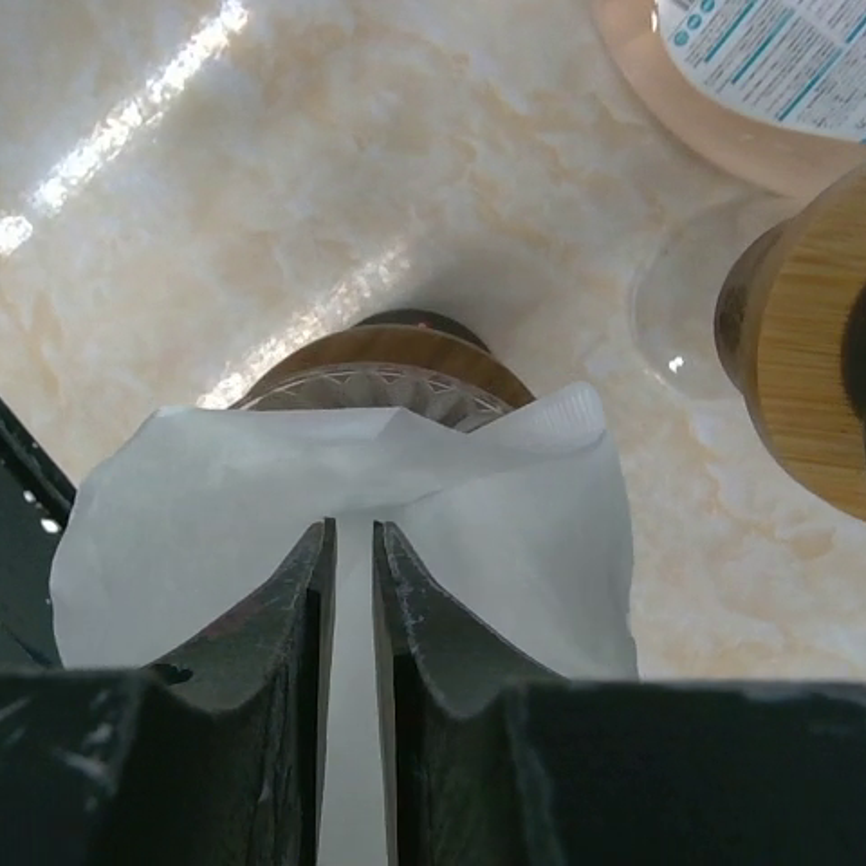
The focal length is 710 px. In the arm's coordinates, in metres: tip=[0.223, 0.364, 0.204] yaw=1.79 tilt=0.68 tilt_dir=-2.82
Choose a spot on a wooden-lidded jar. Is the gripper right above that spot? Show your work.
Wooden-lidded jar: pixel (814, 307)
Where the gripper would land: (353, 534)
Gap right in the image ≈ 0.109 m
Gap up in the image ≈ 0.048 m
Image right, in the arm's axes = (cos(yaw), sin(yaw)) = (cos(1.79), sin(1.79)) = (-0.217, 0.976)
Image up, in the arm's axes = (-sin(yaw), cos(yaw)) = (-0.976, -0.217)
Move = gap right × image right + gap up × image up = 0.109 × (-0.217, 0.976) + 0.048 × (-0.976, -0.217) = (-0.071, 0.096) m
Target = tip + move = (0.223, 0.364) + (-0.071, 0.096) = (0.152, 0.460) m
Distance to move = √((-0.071)² + 0.096²) = 0.119 m
Lined up (within 0.02 m)? 0.119 ≥ 0.02, so no
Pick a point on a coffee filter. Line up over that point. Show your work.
Coffee filter: pixel (193, 506)
Where the gripper would land: (353, 534)
Gap right in the image ≈ -0.027 m
Gap up in the image ≈ 0.011 m
Image right, in the arm's axes = (cos(yaw), sin(yaw)) = (cos(1.79), sin(1.79)) = (-0.217, 0.976)
Image up, in the arm's axes = (-sin(yaw), cos(yaw)) = (-0.976, -0.217)
Move = gap right × image right + gap up × image up = -0.027 × (-0.217, 0.976) + 0.011 × (-0.976, -0.217) = (-0.005, -0.029) m
Target = tip + move = (0.223, 0.364) + (-0.005, -0.029) = (0.218, 0.335) m
Distance to move = √((-0.005)² + (-0.029)²) = 0.029 m
Lined up before moving (within 0.02 m)? 0.029 ≥ 0.02, so no
